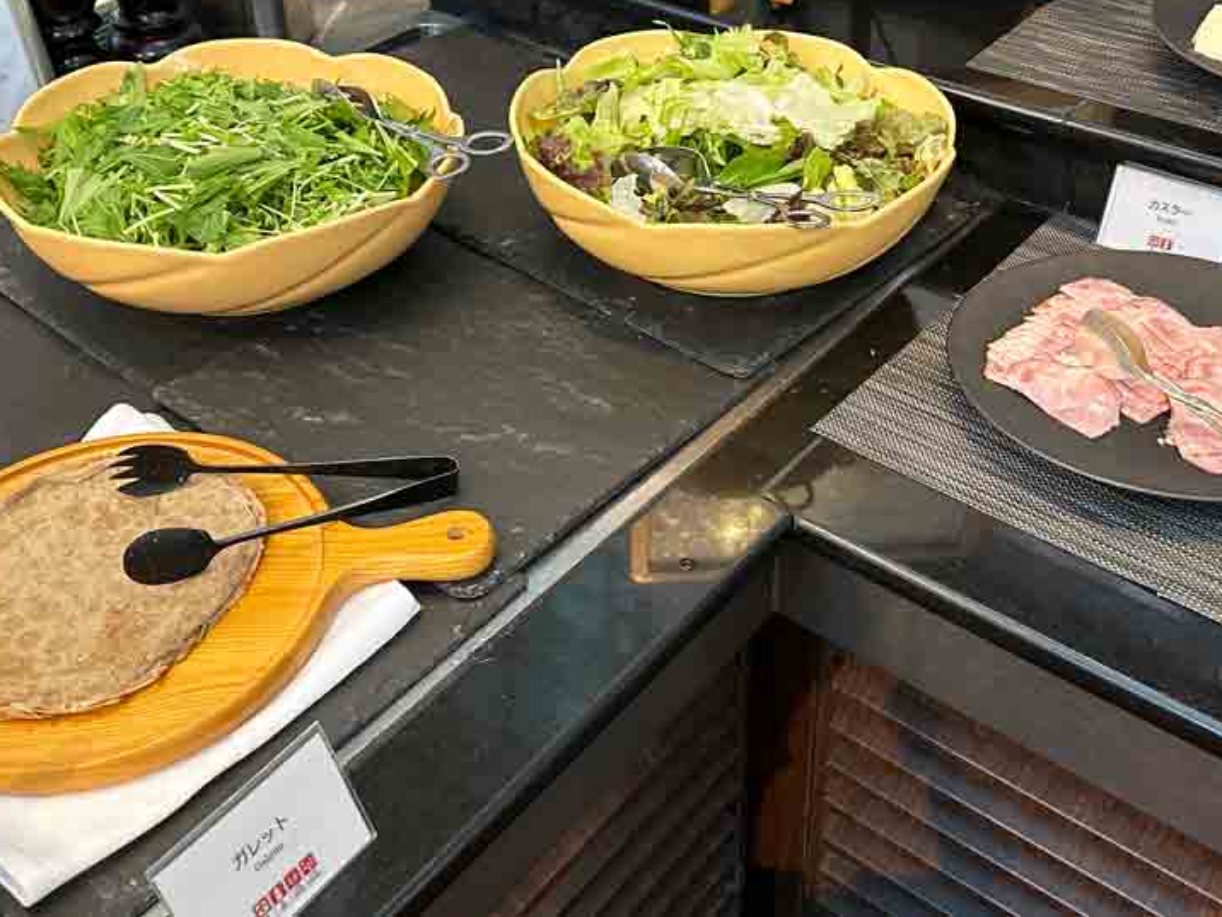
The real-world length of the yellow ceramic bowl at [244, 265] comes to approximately 11.6 inches.
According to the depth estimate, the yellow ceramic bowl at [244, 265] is 45.2 inches from the camera.
